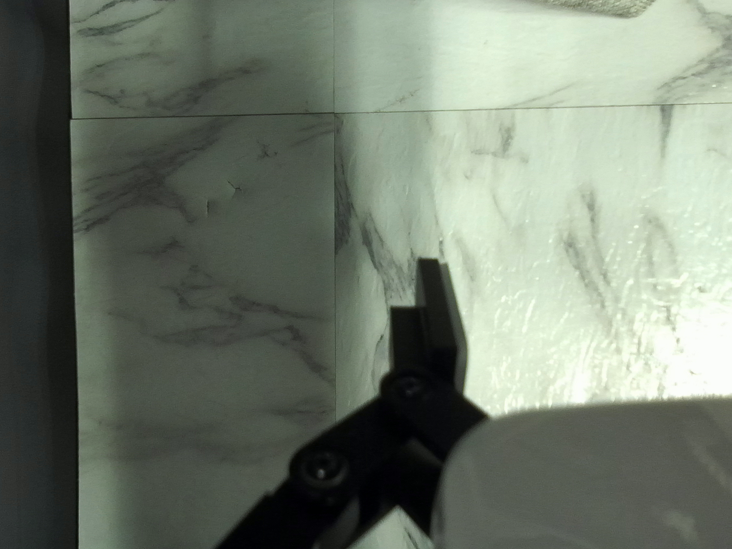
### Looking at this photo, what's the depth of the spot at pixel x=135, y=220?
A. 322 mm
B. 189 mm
A

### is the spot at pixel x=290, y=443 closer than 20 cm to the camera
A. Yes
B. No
B

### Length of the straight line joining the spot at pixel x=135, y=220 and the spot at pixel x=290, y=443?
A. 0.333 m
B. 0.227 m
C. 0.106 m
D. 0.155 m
D

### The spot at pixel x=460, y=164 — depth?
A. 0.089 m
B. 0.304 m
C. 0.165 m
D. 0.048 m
B

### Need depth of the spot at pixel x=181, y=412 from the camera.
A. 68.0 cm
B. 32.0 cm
B

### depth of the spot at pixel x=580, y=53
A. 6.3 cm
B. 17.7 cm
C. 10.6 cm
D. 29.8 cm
D

